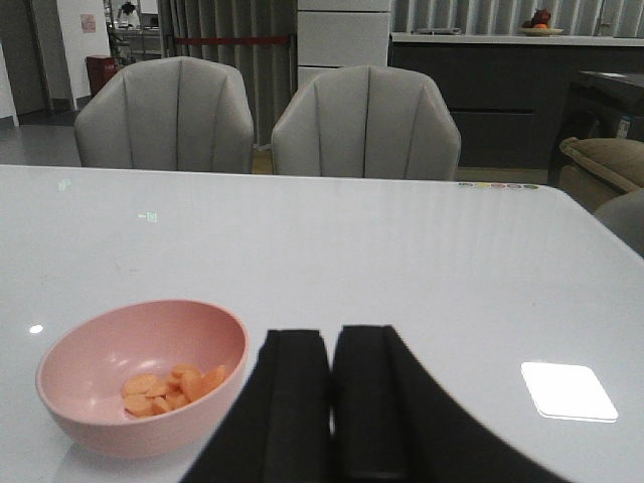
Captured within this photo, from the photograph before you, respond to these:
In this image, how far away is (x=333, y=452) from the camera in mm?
82

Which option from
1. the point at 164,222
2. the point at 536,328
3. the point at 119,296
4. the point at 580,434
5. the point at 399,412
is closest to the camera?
the point at 399,412

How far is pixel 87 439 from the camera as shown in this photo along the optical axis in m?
0.29

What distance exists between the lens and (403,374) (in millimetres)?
92

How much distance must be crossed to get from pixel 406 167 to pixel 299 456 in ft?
3.91

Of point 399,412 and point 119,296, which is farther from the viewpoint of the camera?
point 119,296

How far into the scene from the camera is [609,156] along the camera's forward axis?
52.14 inches

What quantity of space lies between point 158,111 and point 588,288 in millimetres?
1124

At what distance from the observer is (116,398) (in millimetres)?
364

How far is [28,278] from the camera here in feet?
1.79

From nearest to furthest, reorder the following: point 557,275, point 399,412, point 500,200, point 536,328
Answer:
point 399,412
point 536,328
point 557,275
point 500,200

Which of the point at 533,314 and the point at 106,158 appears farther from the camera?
the point at 106,158

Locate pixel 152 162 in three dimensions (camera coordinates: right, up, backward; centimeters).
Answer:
(-45.0, 18.2, -134.3)

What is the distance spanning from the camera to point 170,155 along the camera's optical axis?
134.9 cm

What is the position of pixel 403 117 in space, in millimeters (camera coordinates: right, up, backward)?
(206, 277, -1221)

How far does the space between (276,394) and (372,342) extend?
2.8 cm

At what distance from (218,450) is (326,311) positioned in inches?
16.61

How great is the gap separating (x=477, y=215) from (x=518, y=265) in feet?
0.53

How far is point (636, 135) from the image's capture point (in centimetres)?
144.1

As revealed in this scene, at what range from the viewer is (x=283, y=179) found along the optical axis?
35.26 inches

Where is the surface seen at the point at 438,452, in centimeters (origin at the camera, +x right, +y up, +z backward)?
(1.7, -3.2, -7.1)

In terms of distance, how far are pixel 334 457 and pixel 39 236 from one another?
674mm

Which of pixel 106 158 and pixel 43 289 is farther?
pixel 106 158
